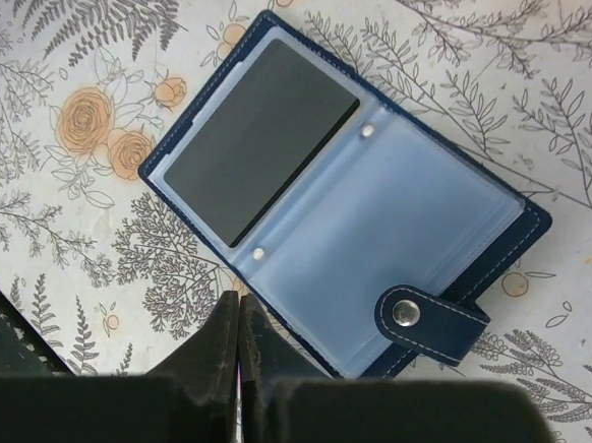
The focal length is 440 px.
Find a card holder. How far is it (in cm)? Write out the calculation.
Position in the image: (362, 224)
Edges: (188, 108), (484, 326)
Size in the image = sqrt((484 - 188)^2 + (326 - 108)^2) = 368 px
Physical size ≈ 16.6 cm
Depth = focal length * physical size / size in the image = 440 * 16.6 / 368 = 19.8 cm
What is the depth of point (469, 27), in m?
0.18
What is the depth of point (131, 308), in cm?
23.2
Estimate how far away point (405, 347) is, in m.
0.18
